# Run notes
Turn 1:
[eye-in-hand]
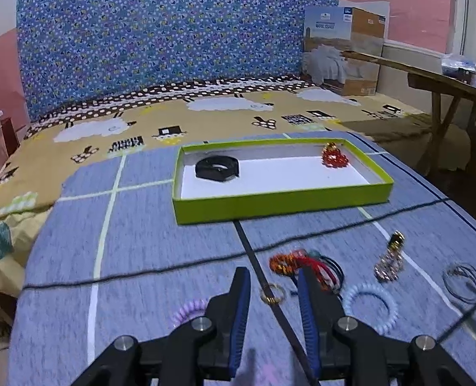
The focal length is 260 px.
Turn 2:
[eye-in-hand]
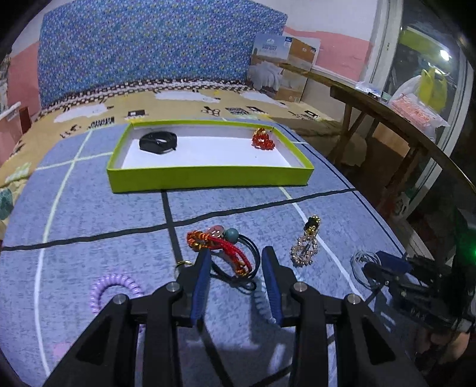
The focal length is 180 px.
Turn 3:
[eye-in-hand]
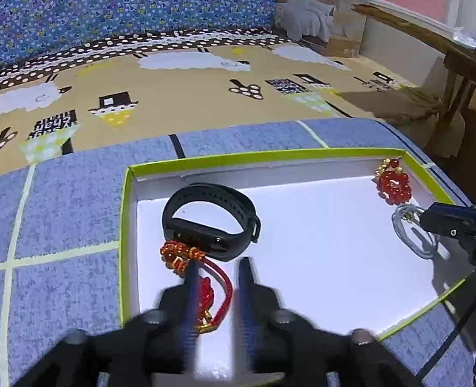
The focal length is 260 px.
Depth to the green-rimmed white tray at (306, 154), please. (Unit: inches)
8.5
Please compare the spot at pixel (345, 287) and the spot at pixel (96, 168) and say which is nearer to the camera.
spot at pixel (345, 287)
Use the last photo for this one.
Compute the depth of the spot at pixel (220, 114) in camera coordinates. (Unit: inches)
18.3
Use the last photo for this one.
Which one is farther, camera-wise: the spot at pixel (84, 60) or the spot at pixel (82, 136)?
spot at pixel (84, 60)
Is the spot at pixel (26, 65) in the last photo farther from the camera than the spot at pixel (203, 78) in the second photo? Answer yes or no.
No
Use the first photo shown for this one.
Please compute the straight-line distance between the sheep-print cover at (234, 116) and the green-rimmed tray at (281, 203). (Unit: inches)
25.5
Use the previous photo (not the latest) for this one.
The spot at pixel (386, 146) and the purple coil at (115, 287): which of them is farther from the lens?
spot at pixel (386, 146)
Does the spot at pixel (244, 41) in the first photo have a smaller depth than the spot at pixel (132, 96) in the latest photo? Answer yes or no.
No
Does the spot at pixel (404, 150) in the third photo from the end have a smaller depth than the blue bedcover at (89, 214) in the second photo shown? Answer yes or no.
No
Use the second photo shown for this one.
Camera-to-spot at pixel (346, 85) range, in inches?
13.8
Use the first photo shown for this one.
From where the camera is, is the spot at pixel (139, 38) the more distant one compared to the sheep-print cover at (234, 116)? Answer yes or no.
Yes
